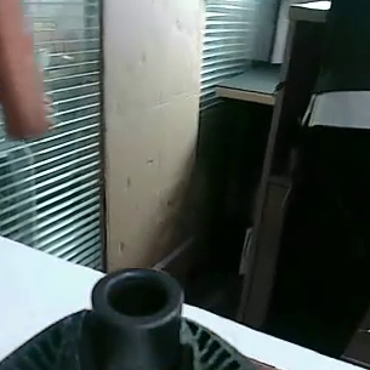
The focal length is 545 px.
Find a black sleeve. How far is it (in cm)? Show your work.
Pixel: (137, 346)
Opposite edges: (97, 352), (181, 352)
Apparent size = 181 - 97 = 84 px
Real size ≈ 1.9 cm
Distance = focal length × real size / apparent size = 545 × 1.9 / 84 = 12.3 cm
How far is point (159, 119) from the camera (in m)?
1.41
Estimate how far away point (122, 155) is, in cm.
133.4
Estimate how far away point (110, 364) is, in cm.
12.5
